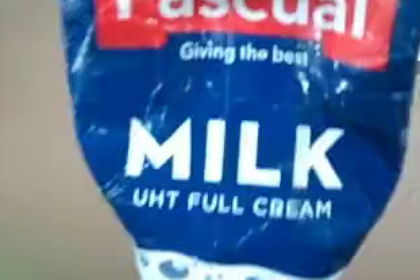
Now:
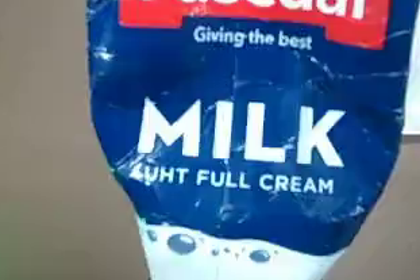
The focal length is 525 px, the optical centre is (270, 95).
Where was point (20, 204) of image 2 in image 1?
[34, 200]
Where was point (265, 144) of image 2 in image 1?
moved
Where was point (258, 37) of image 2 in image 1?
moved
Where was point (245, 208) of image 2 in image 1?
moved
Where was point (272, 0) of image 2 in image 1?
moved
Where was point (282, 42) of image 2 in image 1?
moved
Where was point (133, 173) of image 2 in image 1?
moved
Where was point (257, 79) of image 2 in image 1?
moved
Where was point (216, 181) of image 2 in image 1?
moved
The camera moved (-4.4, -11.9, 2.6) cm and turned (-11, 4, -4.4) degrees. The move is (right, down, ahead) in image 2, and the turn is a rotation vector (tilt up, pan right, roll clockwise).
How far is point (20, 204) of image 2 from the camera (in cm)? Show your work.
Match in image 1: (34, 200)
Lens distortion: small
Corrected for the turn = (34, 200) rotated by (11, -4, 4.4) degrees = (-11, 80)
Parallax in y = 80 − 204 = -124 px
Pixels from centre = 80 − 95 = -15 px
Depth = (focal length × move down − pixels from centre × move ahead) ÷ parallax = (525 × (-11.9) − (-15) × 2.6) ÷ (-124) = (-6247.5 − (-39)) ÷ (-124) = -6208.5 ÷ (-124) = 50.1 cm
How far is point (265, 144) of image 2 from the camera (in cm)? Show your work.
Match in image 1: it moved, so can't triangulate
Estimated depth ≈ 9.7 cm
